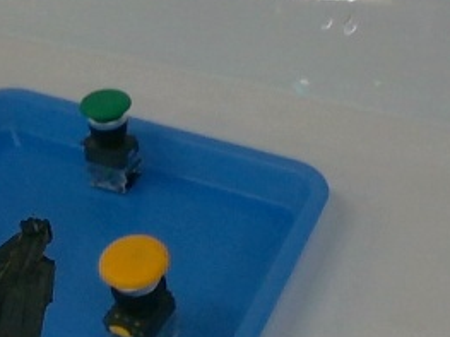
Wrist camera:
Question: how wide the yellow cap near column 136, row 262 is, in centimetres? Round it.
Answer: 4

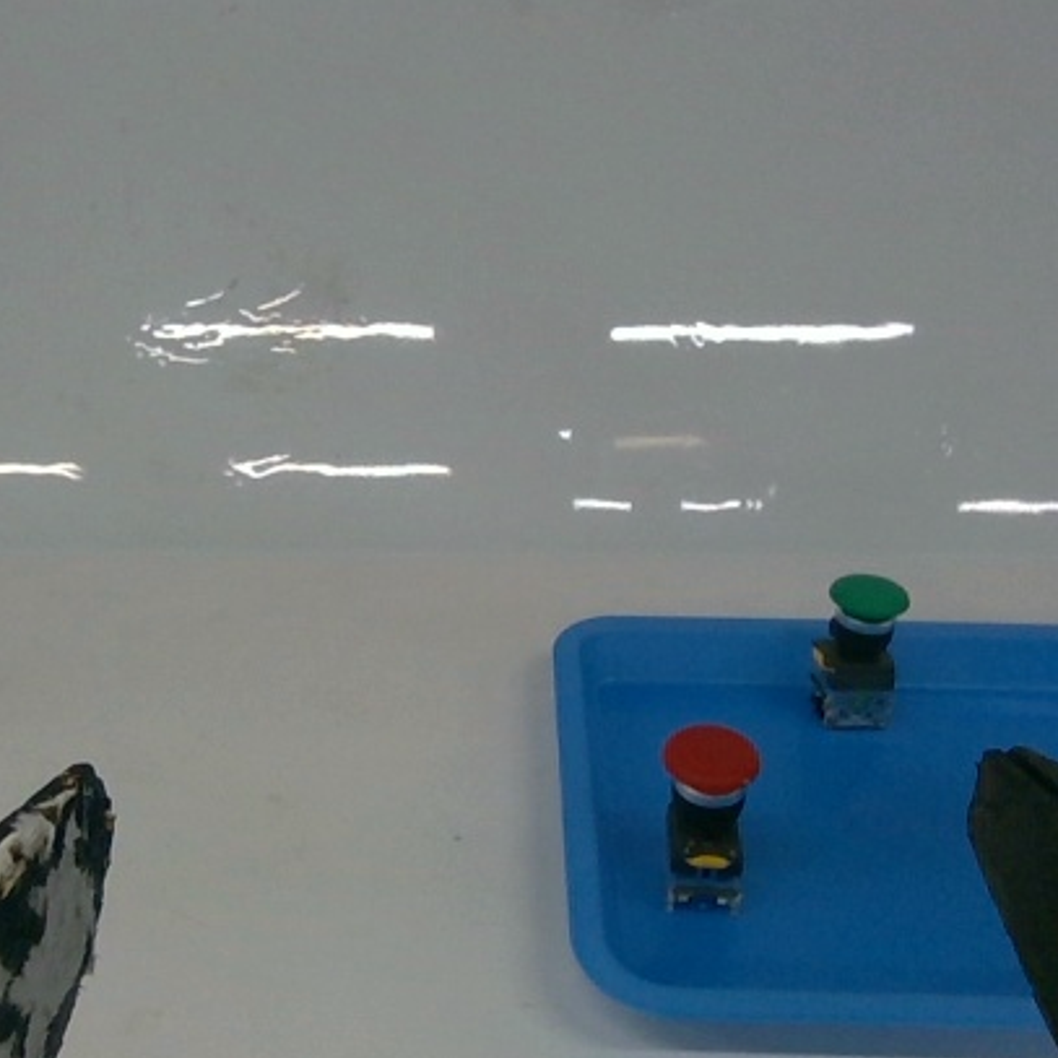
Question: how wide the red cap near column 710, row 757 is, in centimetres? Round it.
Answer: 4

